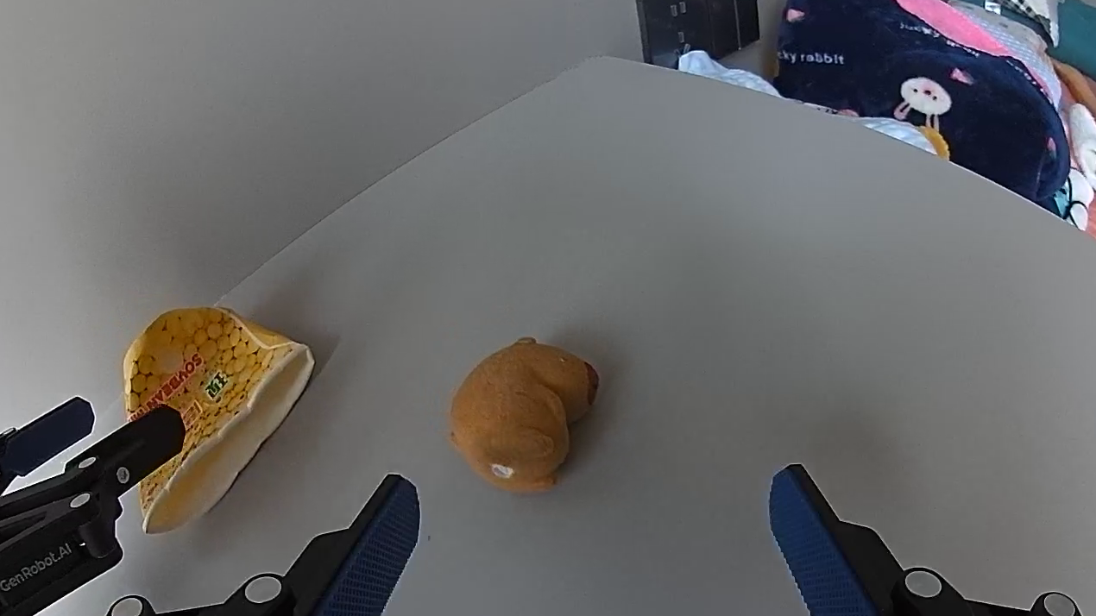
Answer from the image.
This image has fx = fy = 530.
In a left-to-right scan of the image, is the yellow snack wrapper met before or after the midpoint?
before
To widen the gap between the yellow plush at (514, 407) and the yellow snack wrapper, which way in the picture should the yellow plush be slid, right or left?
right
